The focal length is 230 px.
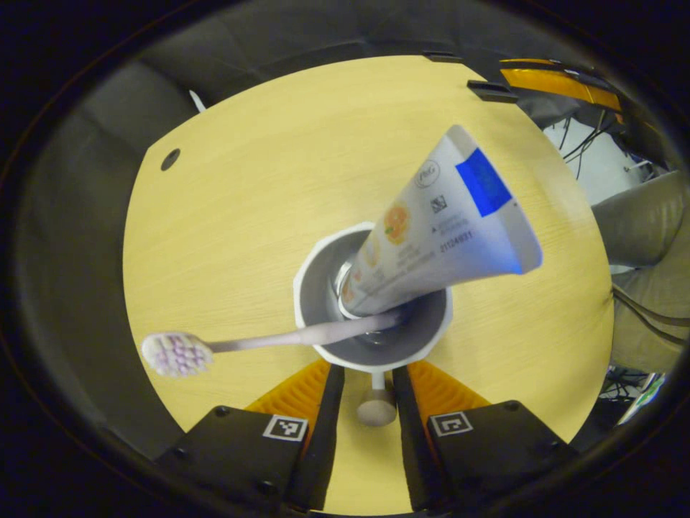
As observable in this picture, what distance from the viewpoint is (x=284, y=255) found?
25.0 cm

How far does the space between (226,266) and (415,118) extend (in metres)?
0.330

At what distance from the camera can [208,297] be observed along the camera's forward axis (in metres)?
0.261

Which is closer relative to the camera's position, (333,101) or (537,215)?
(537,215)

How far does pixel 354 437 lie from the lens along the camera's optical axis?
0.196m

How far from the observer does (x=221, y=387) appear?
24.2 centimetres

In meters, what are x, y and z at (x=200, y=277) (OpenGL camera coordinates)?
(-0.196, -0.027, -0.267)

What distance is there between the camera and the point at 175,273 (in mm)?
278

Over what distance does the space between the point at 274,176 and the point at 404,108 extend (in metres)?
0.209

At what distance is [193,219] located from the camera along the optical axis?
0.930 ft

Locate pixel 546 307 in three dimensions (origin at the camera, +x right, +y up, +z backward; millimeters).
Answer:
(235, -63, -186)

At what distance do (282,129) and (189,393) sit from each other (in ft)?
1.623

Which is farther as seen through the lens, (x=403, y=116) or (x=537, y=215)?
(x=403, y=116)

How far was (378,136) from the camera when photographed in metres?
0.251

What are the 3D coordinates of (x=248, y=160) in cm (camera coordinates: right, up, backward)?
(-14.0, 16.0, -28.1)

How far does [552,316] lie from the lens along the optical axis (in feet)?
0.597

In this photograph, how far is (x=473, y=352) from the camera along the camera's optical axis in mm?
198

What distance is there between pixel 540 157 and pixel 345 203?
0.294 meters

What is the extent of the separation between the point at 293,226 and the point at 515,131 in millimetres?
353

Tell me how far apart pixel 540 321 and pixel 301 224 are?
31.0 cm
